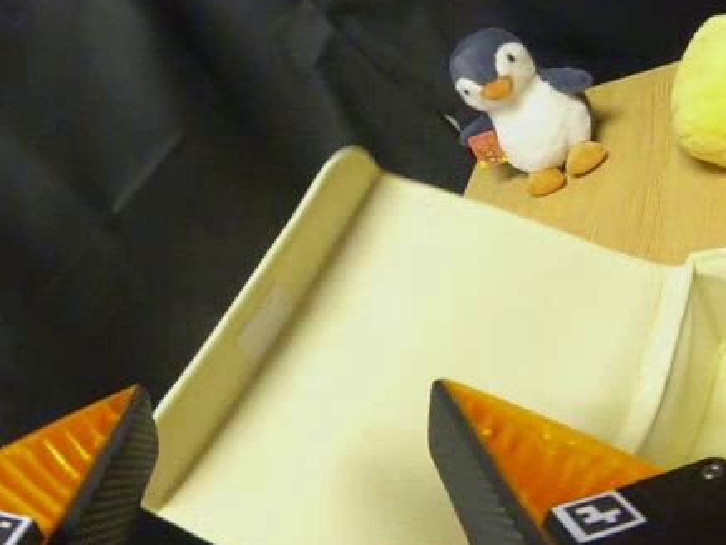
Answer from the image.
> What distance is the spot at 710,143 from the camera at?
~16.8 inches
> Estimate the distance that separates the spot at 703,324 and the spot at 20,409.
~34.5 inches
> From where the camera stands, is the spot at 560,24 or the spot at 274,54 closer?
The spot at 560,24
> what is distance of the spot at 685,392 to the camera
~11.4 inches
